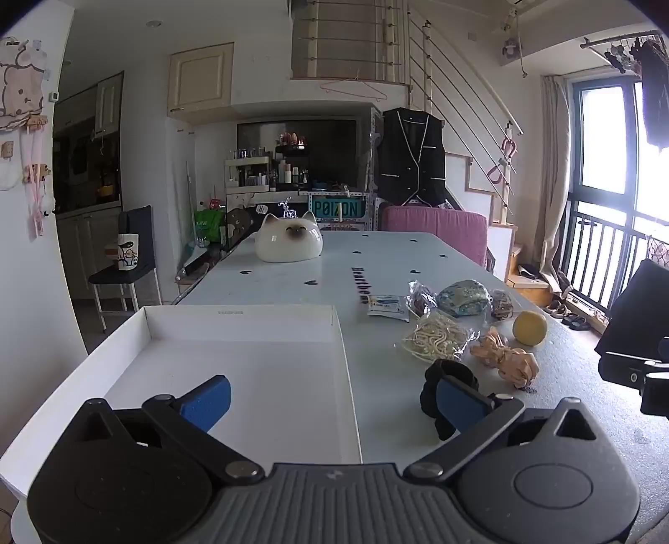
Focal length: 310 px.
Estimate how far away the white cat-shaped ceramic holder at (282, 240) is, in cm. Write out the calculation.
Actual size ≈ 17.1 cm
Opposite edges: (255, 239), (321, 235)
Size in the image = √((321 - 255)² + (239 - 235)²) = 66 px
Distance = focal length · actual size / size in the image = 310 · 17.1 / 66 = 80.3 cm
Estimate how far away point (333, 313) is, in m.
0.376
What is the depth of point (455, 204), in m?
2.009
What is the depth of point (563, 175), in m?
2.087
